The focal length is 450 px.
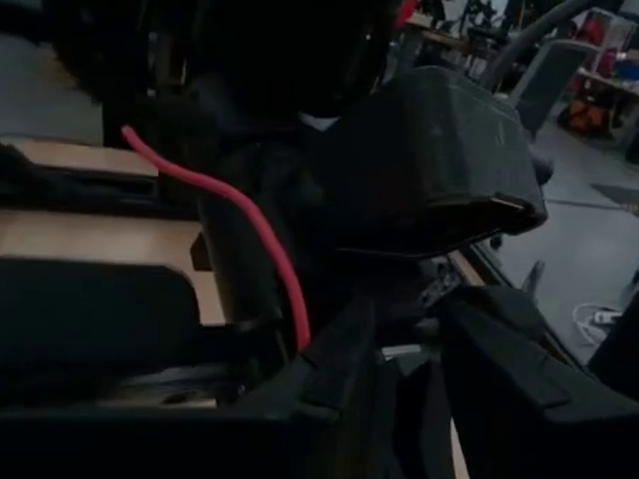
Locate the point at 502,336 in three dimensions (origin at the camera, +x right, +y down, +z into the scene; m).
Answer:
(0.033, 0.018, 0.079)

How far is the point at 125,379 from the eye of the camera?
85 millimetres

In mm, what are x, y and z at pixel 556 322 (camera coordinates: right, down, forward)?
(1039, 366, 1882)

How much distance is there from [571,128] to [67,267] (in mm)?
5838

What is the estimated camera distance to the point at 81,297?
0.263 ft

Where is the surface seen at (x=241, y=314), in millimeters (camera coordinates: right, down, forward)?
(-22, 21, 130)

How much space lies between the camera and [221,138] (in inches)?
6.20

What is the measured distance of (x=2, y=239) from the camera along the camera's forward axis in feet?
1.414

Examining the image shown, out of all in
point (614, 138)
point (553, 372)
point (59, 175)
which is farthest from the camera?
point (614, 138)

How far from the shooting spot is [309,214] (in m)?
0.126

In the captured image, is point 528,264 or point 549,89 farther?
point 528,264

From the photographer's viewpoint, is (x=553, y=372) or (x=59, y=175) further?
(x=59, y=175)

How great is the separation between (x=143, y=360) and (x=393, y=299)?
76mm

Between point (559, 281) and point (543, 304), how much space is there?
30.9cm

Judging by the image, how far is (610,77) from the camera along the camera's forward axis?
4559 millimetres

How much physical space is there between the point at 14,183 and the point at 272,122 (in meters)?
0.443

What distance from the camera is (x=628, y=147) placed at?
14.467 feet

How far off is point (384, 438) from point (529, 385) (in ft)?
0.197

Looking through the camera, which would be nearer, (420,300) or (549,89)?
(420,300)

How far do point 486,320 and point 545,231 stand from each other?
296.7 centimetres

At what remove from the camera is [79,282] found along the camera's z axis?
8.1cm

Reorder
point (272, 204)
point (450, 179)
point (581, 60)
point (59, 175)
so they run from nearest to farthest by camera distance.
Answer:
point (450, 179)
point (272, 204)
point (59, 175)
point (581, 60)

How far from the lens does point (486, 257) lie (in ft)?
1.848
